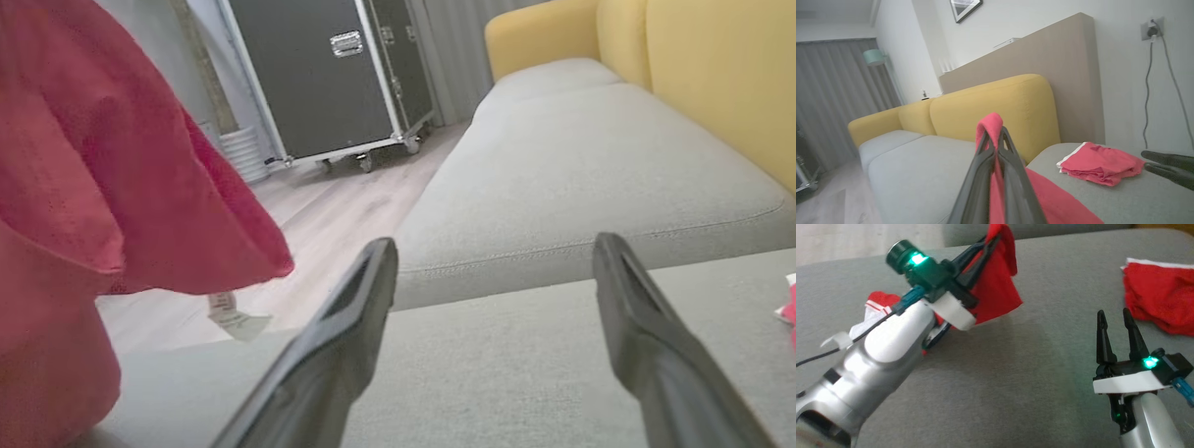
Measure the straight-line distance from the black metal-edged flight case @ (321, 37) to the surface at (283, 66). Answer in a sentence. Going straight from the black metal-edged flight case @ (321, 37) to the surface at (283, 66) covers 27 centimetres.
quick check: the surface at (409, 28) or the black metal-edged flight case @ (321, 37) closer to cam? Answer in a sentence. The surface at (409, 28) and the black metal-edged flight case @ (321, 37) differ in depth, and the closer of them is the black metal-edged flight case @ (321, 37).
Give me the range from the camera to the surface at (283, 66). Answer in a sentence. From the lens, the surface at (283, 66) is about 270 centimetres away.
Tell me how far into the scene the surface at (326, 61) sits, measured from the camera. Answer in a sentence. The depth of the surface at (326, 61) is 263 centimetres.
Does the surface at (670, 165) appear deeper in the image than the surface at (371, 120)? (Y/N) N
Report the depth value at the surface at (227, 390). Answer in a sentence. Relative to the camera, the surface at (227, 390) sits at a depth of 41 centimetres.
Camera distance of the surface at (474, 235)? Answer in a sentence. From the lens, the surface at (474, 235) is about 62 centimetres away.
